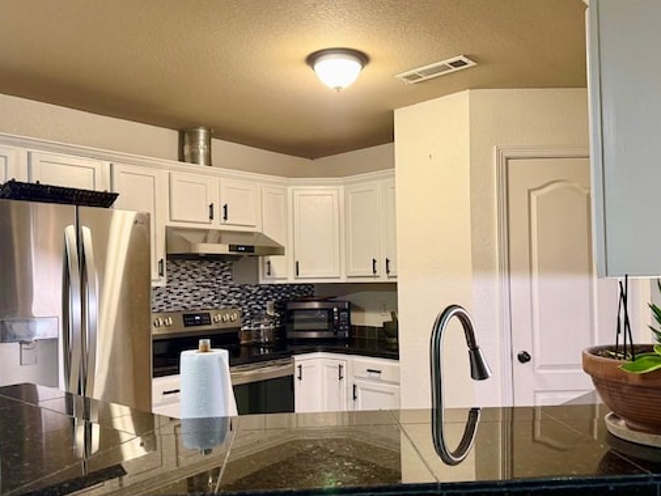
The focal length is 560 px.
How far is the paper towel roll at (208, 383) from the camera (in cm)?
111.2
